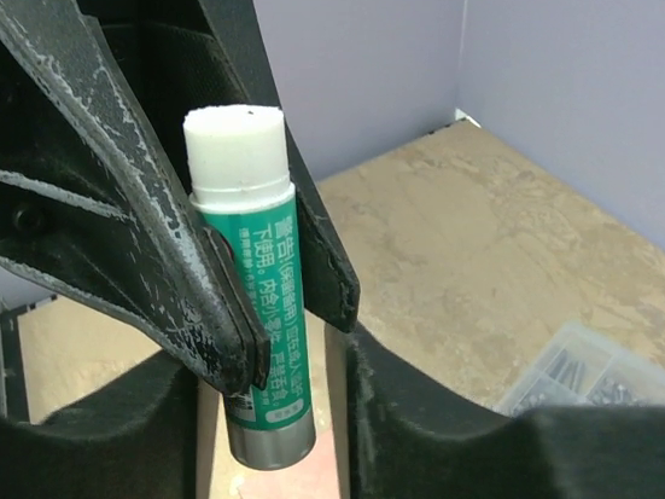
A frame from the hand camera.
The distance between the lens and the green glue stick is 91mm.
